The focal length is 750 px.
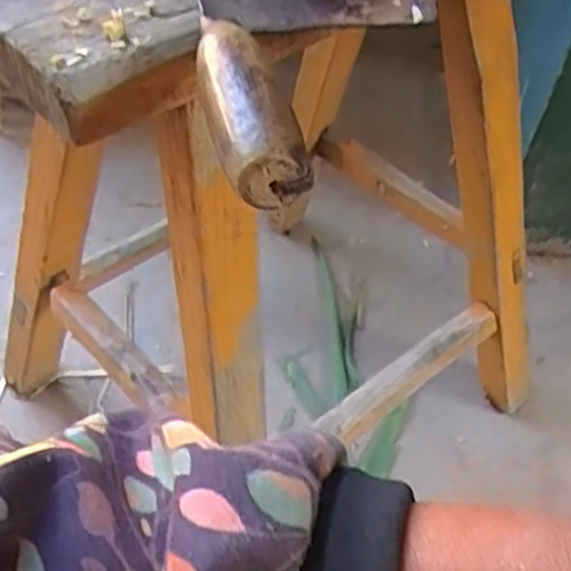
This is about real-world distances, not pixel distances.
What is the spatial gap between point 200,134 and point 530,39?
1.568 feet

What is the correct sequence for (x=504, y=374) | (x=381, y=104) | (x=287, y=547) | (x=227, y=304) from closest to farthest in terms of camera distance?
(x=287, y=547), (x=227, y=304), (x=504, y=374), (x=381, y=104)

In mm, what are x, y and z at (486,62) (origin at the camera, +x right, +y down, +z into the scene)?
(126, -139, 462)

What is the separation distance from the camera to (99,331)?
0.557 metres

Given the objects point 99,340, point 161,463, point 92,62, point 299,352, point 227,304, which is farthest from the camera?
point 299,352

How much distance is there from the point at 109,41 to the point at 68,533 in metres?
0.197

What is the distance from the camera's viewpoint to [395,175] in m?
0.659

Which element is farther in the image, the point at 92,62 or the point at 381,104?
the point at 381,104

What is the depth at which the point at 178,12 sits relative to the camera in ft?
1.064

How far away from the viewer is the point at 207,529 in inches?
7.06

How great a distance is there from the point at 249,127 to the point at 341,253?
61.5 cm

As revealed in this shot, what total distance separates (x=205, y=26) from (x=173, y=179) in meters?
0.090

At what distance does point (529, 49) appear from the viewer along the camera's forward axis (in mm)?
707

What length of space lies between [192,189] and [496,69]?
23.1 cm

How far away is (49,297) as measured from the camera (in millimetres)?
579

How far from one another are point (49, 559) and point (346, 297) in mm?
648

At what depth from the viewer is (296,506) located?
0.613 ft

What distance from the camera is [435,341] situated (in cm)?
60.3

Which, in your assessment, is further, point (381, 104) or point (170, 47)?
point (381, 104)

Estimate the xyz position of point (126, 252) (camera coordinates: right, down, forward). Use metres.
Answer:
(-0.139, -0.029, 0.662)

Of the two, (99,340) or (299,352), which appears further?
(299,352)

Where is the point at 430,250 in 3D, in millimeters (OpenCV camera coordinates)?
(165, -39, 847)

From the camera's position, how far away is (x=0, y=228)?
89.4cm
